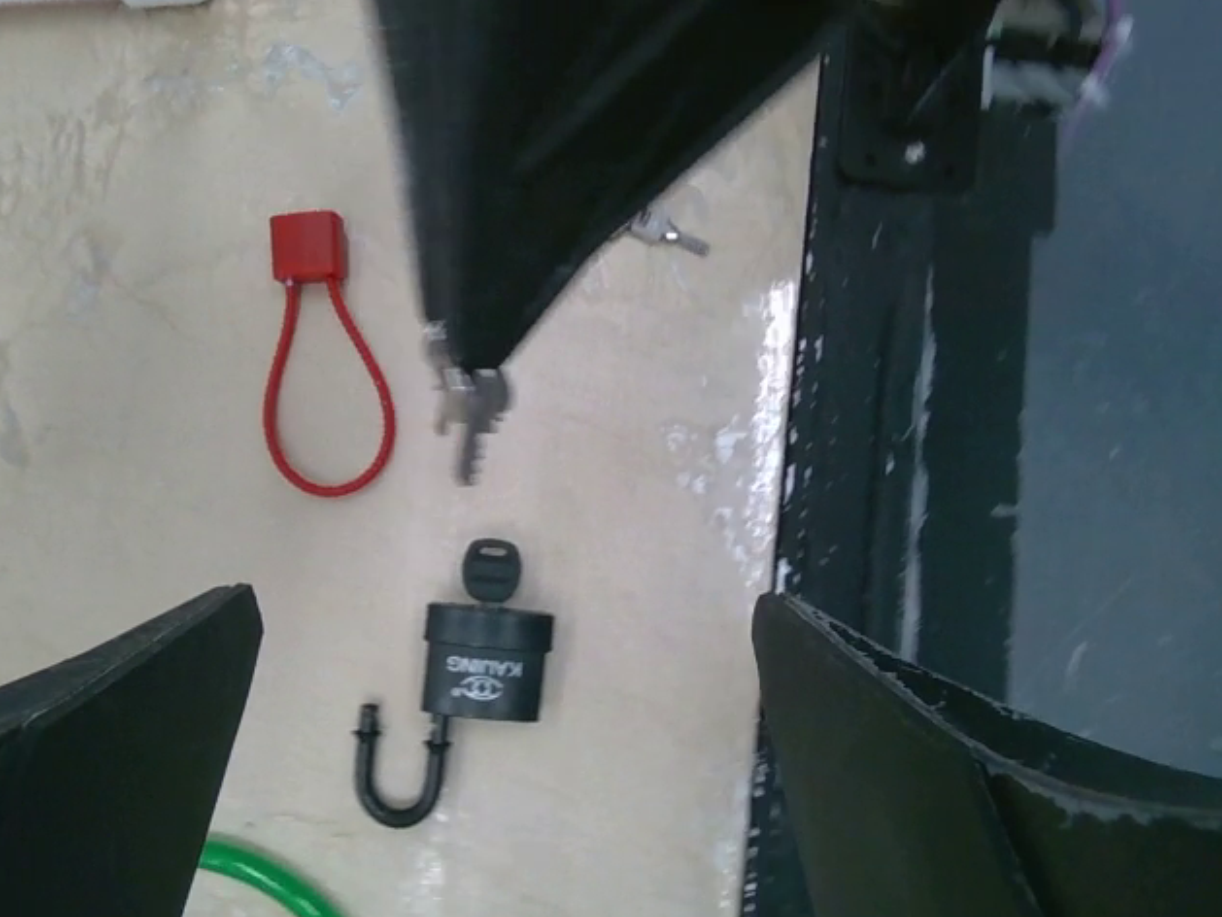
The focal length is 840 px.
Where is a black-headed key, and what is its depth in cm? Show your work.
Position in the image: (490, 566)
Endpoints: (491, 539), (491, 603)
Span in the image = 603 − 539 = 64 px
Physical span ≈ 2.9 cm
Distance = focal length × physical span ÷ span in the image = 840 × 2.9 ÷ 64 = 38.1 cm
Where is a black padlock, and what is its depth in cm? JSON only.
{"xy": [490, 661], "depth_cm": 36.1}
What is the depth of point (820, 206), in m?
0.42
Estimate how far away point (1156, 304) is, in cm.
41.5
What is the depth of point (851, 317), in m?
0.41
